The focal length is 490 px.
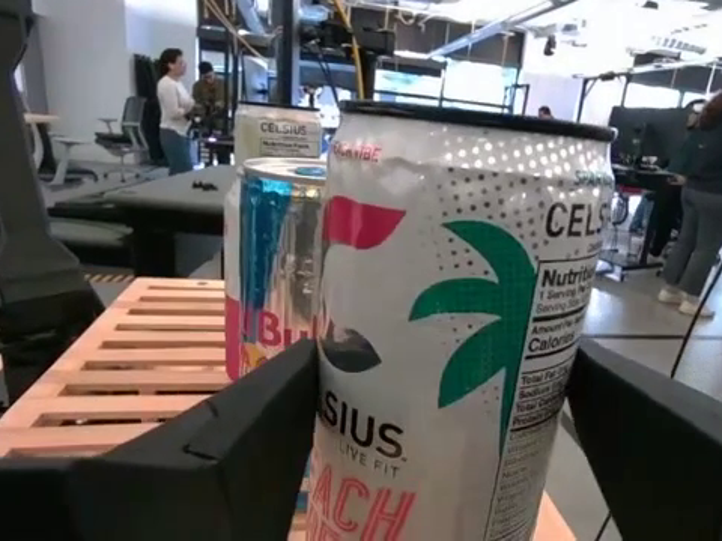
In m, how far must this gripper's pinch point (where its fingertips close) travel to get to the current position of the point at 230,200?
0.176

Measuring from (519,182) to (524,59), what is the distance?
536.6cm

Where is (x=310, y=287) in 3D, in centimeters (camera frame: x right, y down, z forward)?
(-1.6, 0.6, 16.5)

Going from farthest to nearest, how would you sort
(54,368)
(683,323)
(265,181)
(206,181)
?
(683,323)
(206,181)
(54,368)
(265,181)

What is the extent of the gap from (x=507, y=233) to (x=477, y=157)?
1.3 centimetres

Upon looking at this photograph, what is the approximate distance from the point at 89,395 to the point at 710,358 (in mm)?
3280

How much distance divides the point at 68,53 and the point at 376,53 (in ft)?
15.405

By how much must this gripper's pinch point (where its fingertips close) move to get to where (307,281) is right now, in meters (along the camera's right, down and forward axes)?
(-0.037, -0.015, 0.057)

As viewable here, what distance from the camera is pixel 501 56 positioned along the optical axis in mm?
4788

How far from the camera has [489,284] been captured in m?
0.076

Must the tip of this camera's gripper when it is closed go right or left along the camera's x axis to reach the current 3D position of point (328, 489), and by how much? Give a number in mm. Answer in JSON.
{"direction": "left", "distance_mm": 26}

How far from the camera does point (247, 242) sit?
175 millimetres

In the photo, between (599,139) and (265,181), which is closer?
(599,139)

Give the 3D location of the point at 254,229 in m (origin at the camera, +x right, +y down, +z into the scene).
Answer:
(-0.036, -0.014, 0.170)

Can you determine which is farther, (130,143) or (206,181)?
(130,143)

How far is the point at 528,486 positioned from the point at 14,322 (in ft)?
1.619

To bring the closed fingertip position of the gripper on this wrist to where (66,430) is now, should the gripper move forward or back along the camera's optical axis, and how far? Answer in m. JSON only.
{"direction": "forward", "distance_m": 0.131}

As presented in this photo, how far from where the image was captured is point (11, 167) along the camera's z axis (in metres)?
0.459

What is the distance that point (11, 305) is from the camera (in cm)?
44.6

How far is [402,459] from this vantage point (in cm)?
8.7

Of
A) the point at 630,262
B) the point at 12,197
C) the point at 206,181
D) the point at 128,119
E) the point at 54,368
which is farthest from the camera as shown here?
the point at 128,119

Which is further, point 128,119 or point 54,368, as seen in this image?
point 128,119

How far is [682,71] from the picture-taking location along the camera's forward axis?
4.506m

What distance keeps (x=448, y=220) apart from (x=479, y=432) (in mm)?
38

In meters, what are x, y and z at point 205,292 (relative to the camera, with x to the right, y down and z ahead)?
(-0.128, 0.018, 0.416)

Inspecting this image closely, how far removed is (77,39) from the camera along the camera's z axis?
4633mm

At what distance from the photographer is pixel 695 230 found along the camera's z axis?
311.0 centimetres
